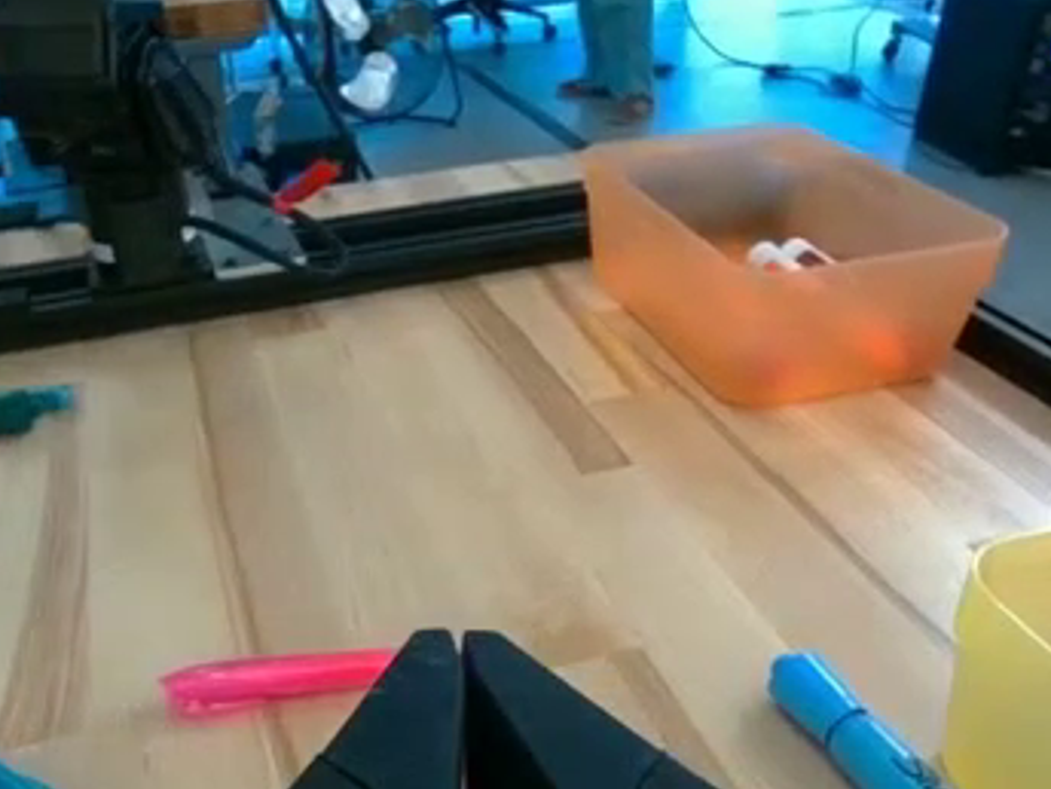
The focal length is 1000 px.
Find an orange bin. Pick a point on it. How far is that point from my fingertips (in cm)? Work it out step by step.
Where the fingertips would meet: pixel (476, 682), depth ≈ 10.9 cm
Orange bin: pixel (808, 334), depth ≈ 41.1 cm
Ahead = object depth − fingertip depth = 41.1 − 10.9 = 30.2 cm
Right of the fingertips ≈ 16.7 cm
Down from the fingertips ≈ -9.2 cm
Distance = √(ahead² + right² + down²) = √(30.2² + 16.7² + (-9.2)²) = 35.7 cm
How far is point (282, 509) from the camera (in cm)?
39.3
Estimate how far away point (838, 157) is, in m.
0.510
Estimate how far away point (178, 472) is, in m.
0.420
